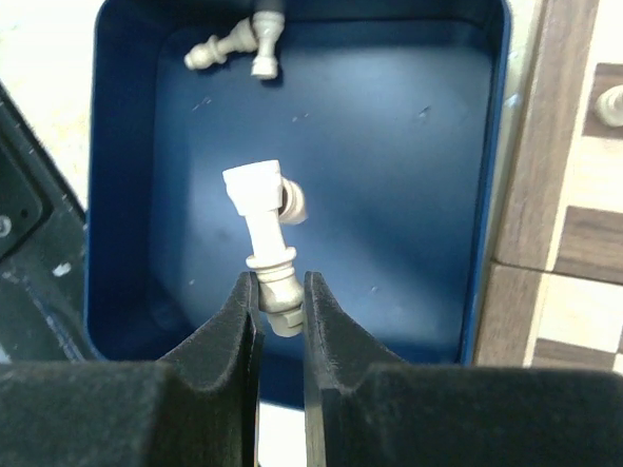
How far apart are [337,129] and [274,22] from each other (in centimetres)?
6.2

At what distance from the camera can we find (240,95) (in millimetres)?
254

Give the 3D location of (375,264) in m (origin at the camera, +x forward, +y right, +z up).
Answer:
(0.243, 0.033, -0.016)

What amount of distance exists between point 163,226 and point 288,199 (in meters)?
0.15

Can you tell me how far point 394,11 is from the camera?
217mm

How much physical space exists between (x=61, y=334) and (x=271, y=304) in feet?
0.73

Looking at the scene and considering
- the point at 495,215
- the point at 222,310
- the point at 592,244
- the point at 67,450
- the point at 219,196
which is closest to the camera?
the point at 67,450

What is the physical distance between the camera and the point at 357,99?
9.38 inches

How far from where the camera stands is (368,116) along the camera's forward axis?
0.24 m

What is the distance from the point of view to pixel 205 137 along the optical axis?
26.1 cm

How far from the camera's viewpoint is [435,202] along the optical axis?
0.762 feet

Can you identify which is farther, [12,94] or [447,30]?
[12,94]

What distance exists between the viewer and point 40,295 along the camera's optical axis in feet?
0.97

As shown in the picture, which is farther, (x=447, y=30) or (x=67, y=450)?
(x=447, y=30)

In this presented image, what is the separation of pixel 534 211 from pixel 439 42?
9.4 centimetres

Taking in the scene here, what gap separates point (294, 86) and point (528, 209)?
13.1 centimetres

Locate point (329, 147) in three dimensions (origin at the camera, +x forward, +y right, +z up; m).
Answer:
(0.244, 0.009, 0.046)

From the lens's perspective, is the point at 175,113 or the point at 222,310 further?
the point at 175,113

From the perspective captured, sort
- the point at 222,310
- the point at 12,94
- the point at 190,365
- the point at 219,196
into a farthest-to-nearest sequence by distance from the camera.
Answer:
the point at 12,94 → the point at 219,196 → the point at 222,310 → the point at 190,365

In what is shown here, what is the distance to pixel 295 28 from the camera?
24.3cm

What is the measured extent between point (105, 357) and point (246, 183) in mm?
147

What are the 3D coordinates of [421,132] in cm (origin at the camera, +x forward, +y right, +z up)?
(23.1, 5.4, 5.1)

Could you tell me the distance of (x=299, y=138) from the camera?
0.25 m
